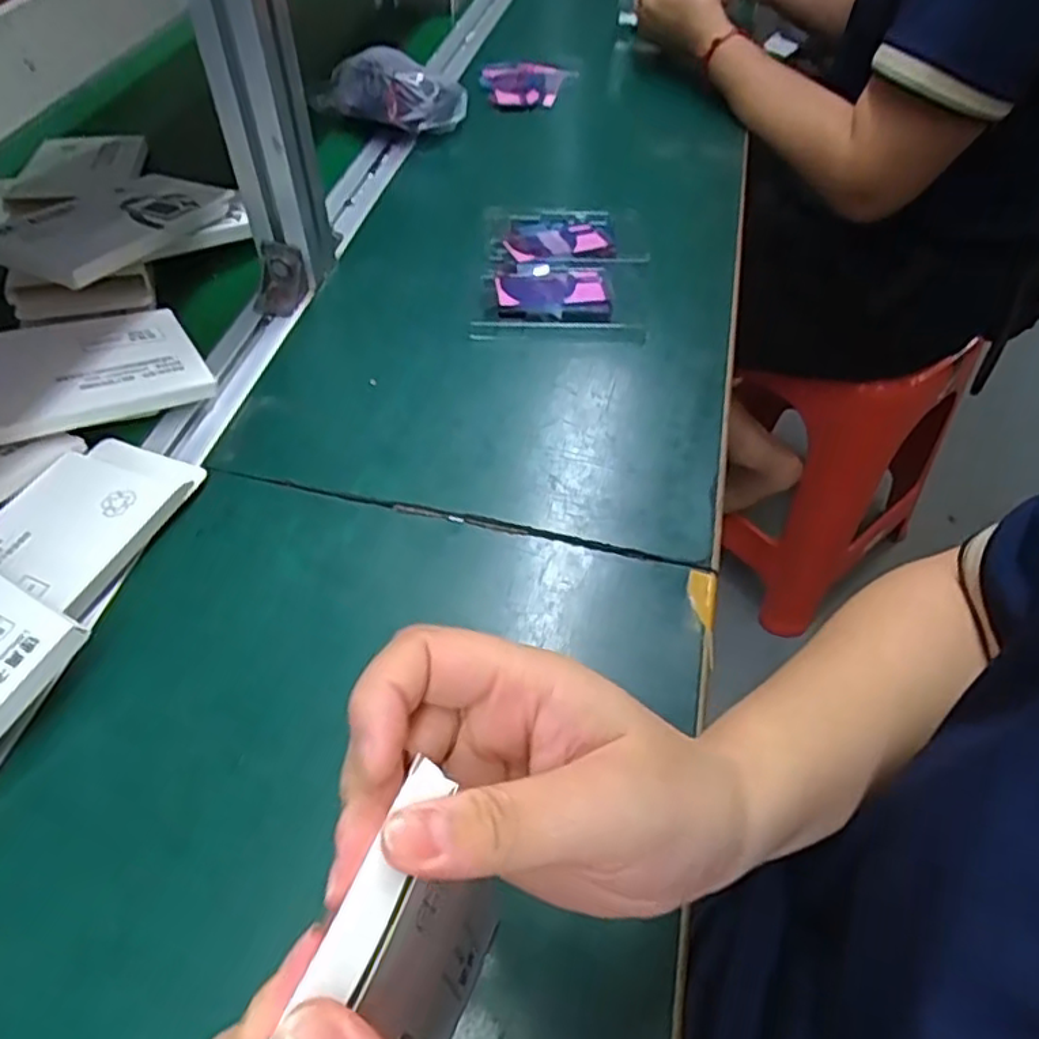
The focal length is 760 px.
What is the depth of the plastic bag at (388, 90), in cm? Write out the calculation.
Edge pixels: (323, 83), (465, 117)
Physical size ≈ 13.8 cm
Size in the image = √((465 - 323)² + (117 - 83)²) = 146 px
Distance = focal length × physical size / size in the image = 760 × 13.8 / 146 = 71.8 cm
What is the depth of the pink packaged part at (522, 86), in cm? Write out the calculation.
Edge pixels: (480, 75), (576, 75)
Physical size ≈ 10.0 cm
Size in the image = 576 - 480 = 96 px
Distance = focal length × physical size / size in the image = 760 × 10.0 / 96 = 79.2 cm
